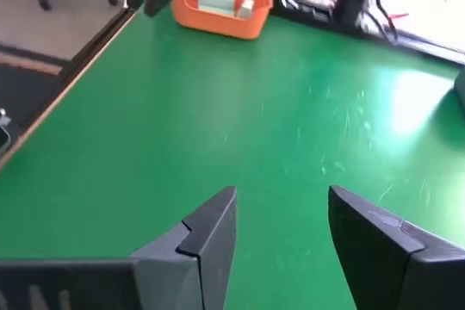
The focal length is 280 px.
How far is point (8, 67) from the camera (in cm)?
121.5
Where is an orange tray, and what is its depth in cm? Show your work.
Position in the image: (206, 21)
Endpoints: (175, 19), (265, 19)
Size in pixels = 265 - 175 = 90 px
Physical size ≈ 13.9 cm
Distance from the camera = focal length * physical size / size in pixels = 280 * 13.9 / 90 = 43.2 cm
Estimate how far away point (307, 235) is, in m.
0.269
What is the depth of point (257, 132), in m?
0.336
